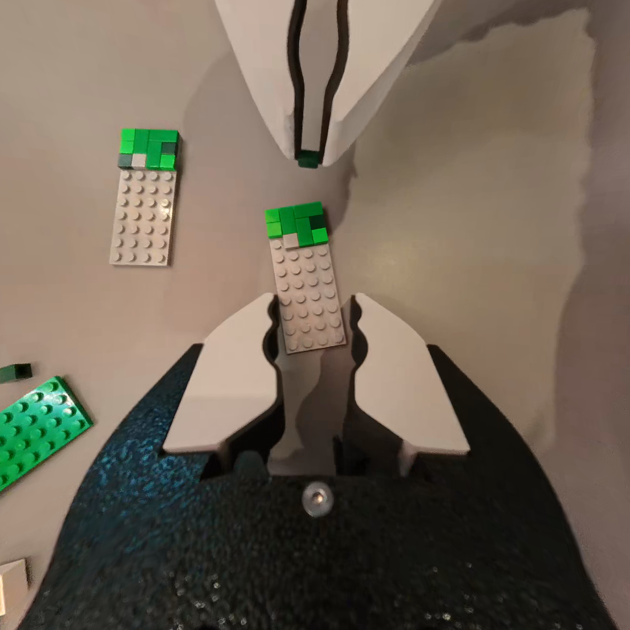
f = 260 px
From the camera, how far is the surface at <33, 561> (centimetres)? roughly 13.0 cm
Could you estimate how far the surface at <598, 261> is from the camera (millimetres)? roughly 149 mm
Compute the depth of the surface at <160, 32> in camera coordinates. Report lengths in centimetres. roughly 16.8 cm
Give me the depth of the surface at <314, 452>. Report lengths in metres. roughly 0.137 m
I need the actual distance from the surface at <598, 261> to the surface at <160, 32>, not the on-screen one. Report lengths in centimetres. roughly 29.9 cm
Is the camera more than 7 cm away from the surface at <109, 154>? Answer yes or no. yes
